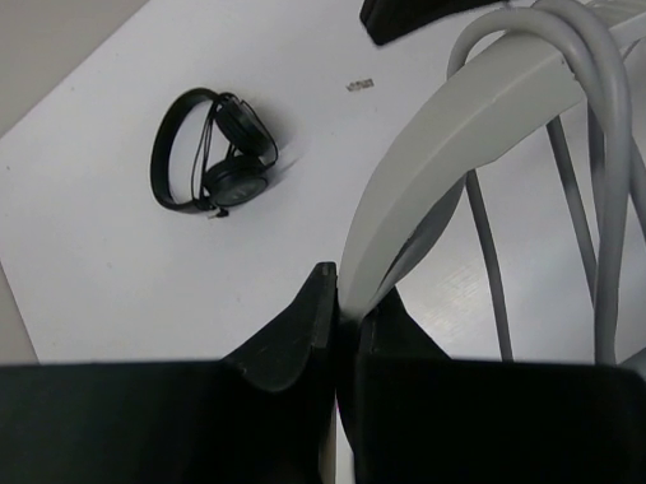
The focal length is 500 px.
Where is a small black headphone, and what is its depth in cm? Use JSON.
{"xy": [231, 181], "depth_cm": 53.3}
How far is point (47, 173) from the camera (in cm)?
69.0
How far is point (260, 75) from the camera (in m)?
0.610
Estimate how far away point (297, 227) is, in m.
0.564
